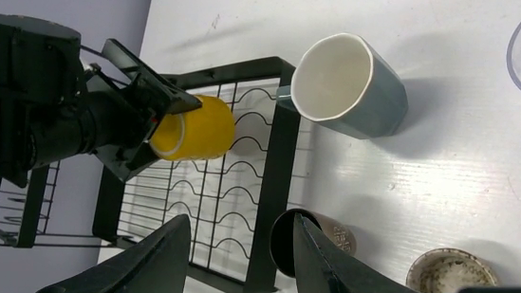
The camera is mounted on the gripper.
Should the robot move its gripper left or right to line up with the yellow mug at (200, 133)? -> Left.
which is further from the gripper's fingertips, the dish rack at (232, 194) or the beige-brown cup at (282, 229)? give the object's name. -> The dish rack.
